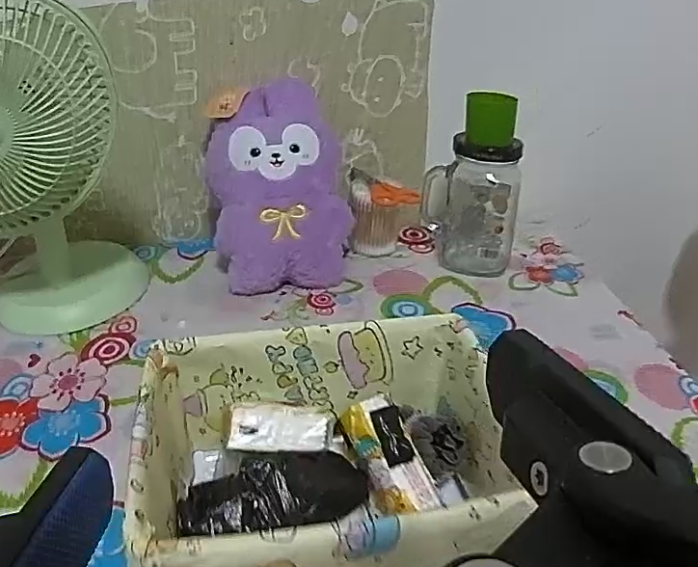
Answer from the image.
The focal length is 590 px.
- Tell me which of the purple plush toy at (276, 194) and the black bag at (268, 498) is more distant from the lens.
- The purple plush toy lies farther out.
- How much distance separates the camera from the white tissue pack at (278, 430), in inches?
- It's about 11.7 inches away.
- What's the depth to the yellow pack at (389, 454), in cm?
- Depth: 30.1 centimeters.
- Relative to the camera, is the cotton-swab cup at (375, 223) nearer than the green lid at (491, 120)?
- No.
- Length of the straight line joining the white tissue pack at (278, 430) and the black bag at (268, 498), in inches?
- My estimate is 1.4 inches.
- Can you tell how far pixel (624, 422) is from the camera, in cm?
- That's 7.7 centimeters.
